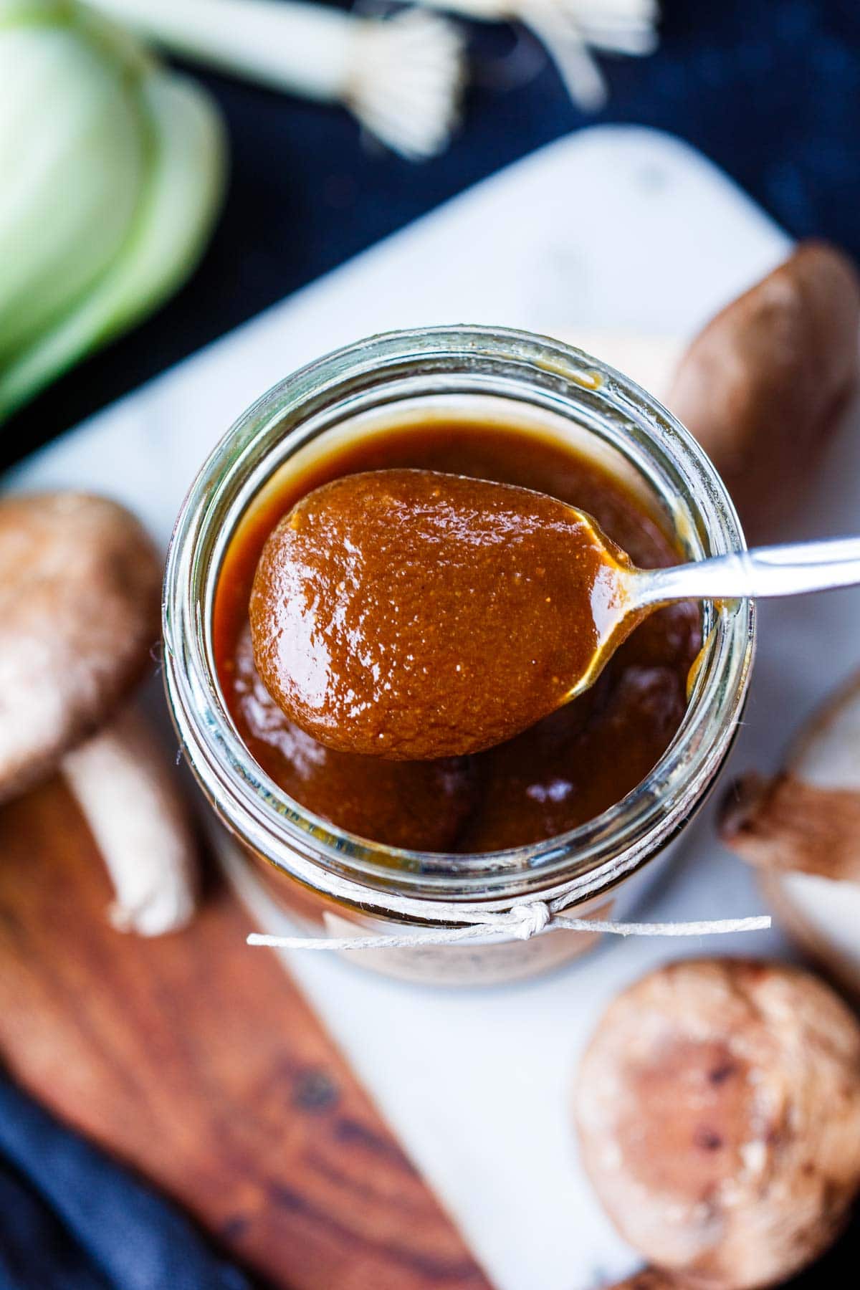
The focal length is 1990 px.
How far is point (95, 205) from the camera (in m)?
0.39
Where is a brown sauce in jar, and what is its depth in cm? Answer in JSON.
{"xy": [522, 762], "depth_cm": 26.6}
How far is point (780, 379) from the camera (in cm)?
33.1
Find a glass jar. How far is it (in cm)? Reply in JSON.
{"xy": [427, 878], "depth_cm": 24.4}
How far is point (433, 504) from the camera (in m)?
0.25
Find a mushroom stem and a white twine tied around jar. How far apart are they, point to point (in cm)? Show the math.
Mushroom stem: at (135, 823), depth ≈ 34.7 cm
White twine tied around jar: at (511, 928), depth ≈ 25.1 cm
Offset in the image plane ≈ 6.2 cm
Depth offset = 34.7 − 25.1 = 9.6 cm
Distance = √(offset in the image plane² + depth offset²) = √(6.2² + 9.6²) = 11.4 cm
